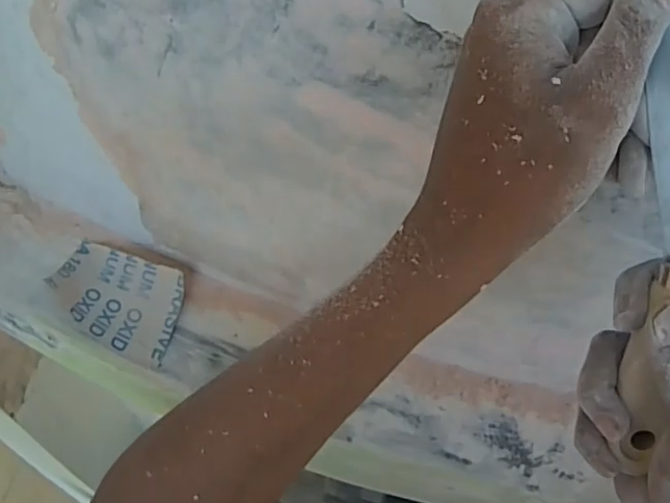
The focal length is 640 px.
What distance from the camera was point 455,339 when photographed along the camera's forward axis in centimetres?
41.2

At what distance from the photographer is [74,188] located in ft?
1.489

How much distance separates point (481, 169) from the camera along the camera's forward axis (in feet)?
0.591

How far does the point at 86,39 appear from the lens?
1.042 feet

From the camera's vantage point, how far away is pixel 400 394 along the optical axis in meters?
0.425

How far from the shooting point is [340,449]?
40.4cm

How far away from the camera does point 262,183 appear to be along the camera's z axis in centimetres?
35.4

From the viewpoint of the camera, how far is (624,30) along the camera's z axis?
0.539 feet

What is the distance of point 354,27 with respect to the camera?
0.251m
